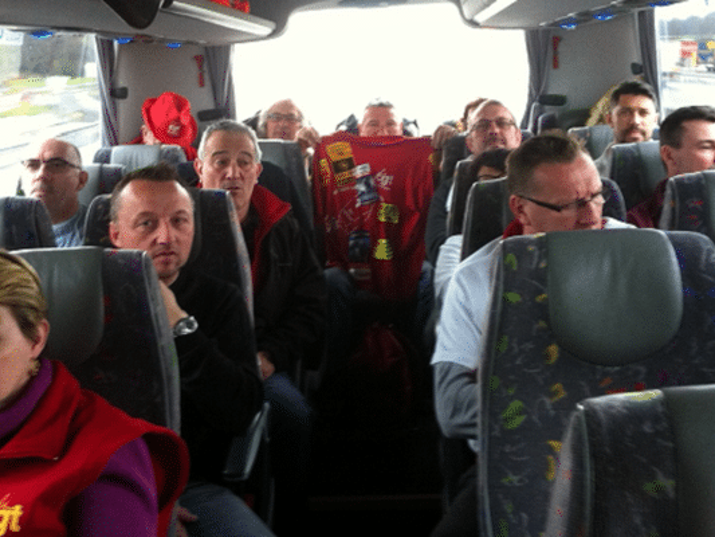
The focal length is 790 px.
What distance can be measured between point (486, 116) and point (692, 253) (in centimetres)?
290

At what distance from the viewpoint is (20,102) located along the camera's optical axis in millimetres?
5358

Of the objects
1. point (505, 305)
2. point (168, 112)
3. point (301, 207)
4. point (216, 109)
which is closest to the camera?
point (505, 305)

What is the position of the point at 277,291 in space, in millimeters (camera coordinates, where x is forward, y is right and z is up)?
(2950, -300, -88)

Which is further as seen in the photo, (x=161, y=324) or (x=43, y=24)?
(x=43, y=24)

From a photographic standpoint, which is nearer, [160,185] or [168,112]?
[160,185]

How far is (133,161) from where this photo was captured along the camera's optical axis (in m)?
5.90

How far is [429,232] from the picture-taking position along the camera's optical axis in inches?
160

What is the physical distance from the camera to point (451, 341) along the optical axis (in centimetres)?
199

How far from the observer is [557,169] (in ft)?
7.50

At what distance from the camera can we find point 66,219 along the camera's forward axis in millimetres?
3568

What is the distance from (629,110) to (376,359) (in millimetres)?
2605

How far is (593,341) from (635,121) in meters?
3.82

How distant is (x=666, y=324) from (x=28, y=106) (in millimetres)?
5029

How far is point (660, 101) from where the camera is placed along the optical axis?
26.6 feet

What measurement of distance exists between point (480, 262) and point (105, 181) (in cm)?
298

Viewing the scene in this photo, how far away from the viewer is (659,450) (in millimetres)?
805

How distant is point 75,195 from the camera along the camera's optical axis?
363cm

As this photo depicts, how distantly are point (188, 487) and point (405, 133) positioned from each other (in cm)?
573

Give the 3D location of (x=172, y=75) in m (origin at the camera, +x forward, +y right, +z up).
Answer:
(9.56, -2.23, 2.32)

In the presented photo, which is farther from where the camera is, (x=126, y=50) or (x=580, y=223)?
(x=126, y=50)

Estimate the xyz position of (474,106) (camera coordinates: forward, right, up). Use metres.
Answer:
(5.87, 0.87, 1.21)

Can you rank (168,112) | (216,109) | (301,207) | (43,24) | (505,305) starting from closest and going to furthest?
1. (505,305)
2. (301,207)
3. (43,24)
4. (168,112)
5. (216,109)
